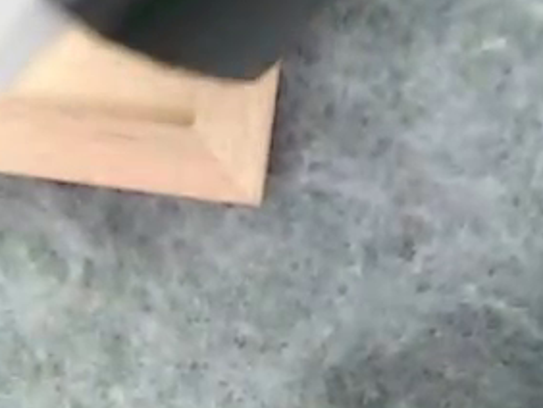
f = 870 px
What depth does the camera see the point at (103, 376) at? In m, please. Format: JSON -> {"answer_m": 0.135}
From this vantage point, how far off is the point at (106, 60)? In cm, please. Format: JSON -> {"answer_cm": 12.8}
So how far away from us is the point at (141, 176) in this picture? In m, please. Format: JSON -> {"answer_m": 0.125}
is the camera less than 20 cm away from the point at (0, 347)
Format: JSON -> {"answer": true}
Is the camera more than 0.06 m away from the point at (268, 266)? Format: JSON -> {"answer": true}
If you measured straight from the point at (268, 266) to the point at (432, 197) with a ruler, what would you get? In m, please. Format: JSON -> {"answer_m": 0.027}
